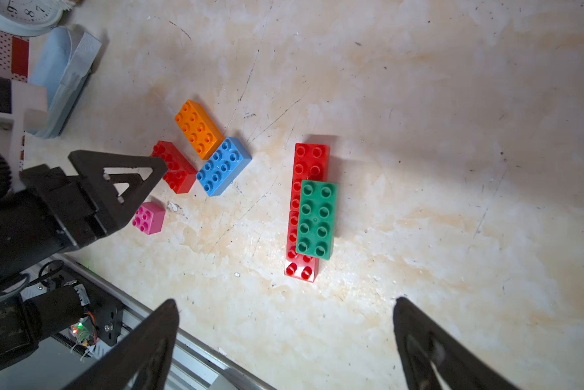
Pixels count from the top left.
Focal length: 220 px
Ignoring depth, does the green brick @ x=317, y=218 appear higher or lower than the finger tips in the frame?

higher

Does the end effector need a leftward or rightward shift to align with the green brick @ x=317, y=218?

right

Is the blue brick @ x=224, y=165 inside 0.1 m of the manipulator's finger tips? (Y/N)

N

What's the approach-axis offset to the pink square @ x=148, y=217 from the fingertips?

around 190 mm

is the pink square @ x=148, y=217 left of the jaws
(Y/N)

Y

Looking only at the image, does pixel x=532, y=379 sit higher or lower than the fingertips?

lower

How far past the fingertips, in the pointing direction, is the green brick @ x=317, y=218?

around 105 mm

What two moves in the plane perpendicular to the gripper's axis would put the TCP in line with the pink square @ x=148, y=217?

185 mm to the left / 82 mm down

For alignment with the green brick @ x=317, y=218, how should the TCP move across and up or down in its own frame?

30 mm to the right / 25 mm down

